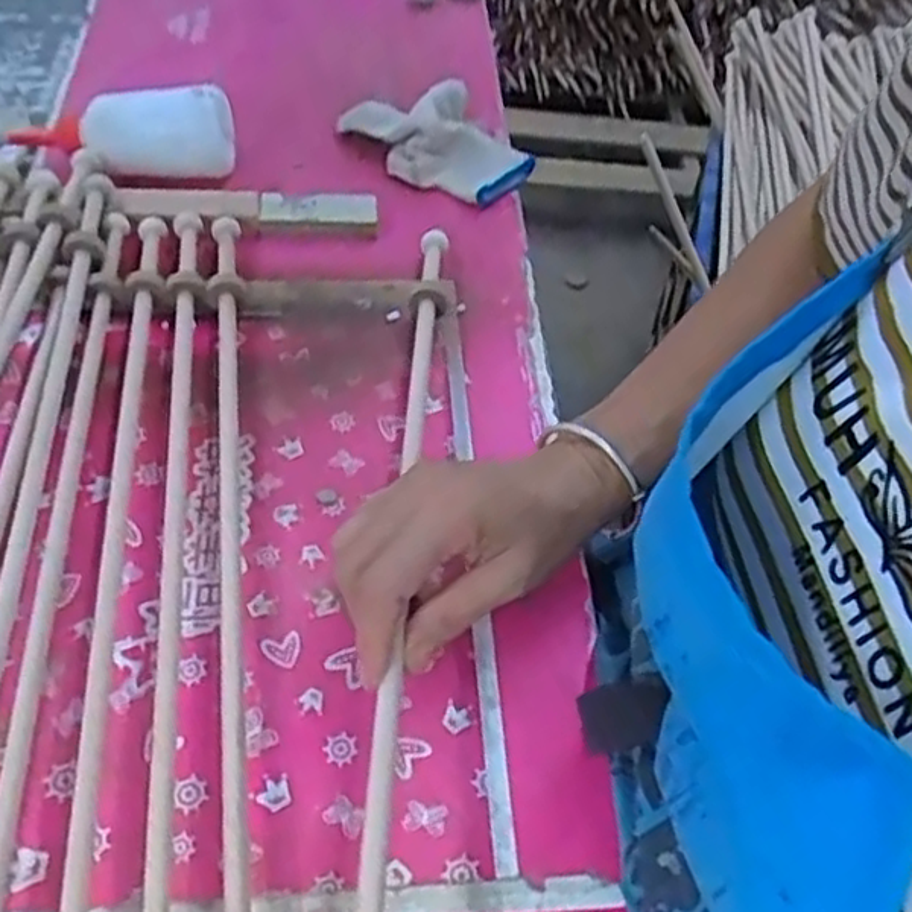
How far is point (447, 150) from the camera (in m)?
0.706
